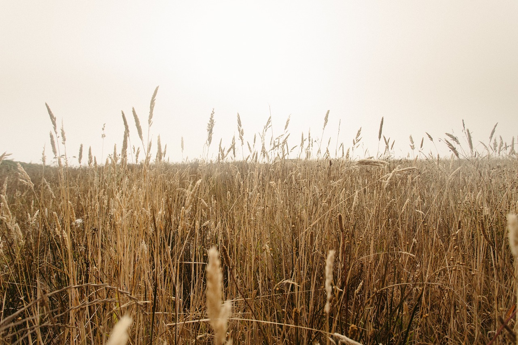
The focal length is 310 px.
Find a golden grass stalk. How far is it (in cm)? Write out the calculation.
Position in the image: (329, 280)
Opposite edges: (327, 316), (331, 249)
Span in pixels = sqrt((331 - 327)^2 + (316 - 249)^2) = 67 px
Physical span ≈ 9.0 cm
Depth = focal length * physical span / span in pixels = 310 * 9.0 / 67 = 41.6 cm
